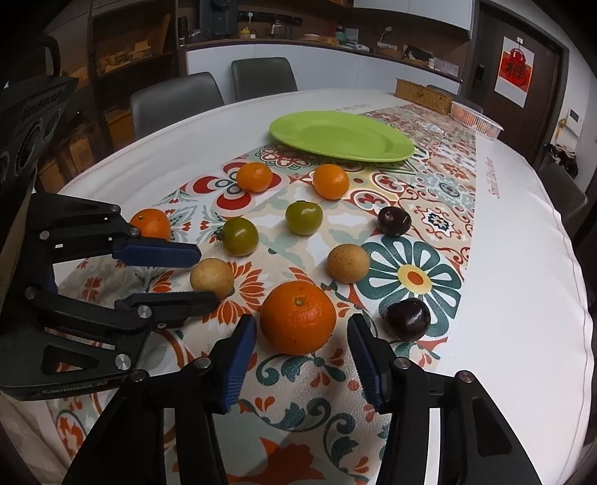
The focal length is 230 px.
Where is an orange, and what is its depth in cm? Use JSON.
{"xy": [297, 312], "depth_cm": 10.5}
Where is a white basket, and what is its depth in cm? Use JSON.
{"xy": [461, 113], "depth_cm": 62.6}
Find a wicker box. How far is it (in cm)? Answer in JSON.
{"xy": [424, 96], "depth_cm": 70.9}
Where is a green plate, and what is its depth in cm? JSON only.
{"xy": [332, 133], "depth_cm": 32.6}
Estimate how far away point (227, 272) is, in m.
0.133
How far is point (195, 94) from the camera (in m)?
0.667
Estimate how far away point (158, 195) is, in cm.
21.9
